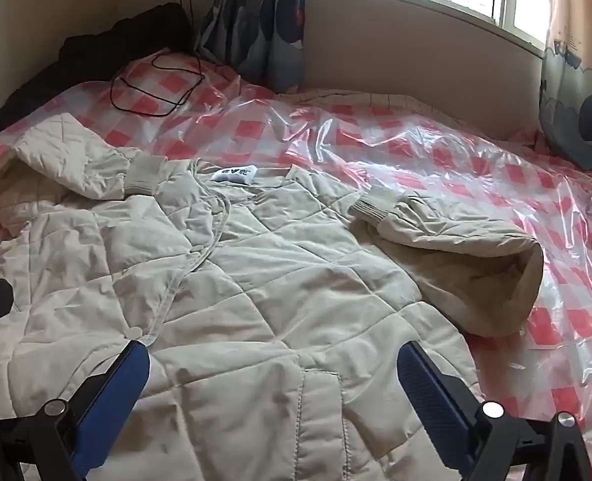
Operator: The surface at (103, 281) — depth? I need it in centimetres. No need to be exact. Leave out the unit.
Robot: 25
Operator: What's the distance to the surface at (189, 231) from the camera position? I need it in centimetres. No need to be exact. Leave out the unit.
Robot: 35
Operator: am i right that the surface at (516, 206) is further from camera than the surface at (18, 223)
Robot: Yes.
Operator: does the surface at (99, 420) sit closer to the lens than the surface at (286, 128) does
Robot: Yes.
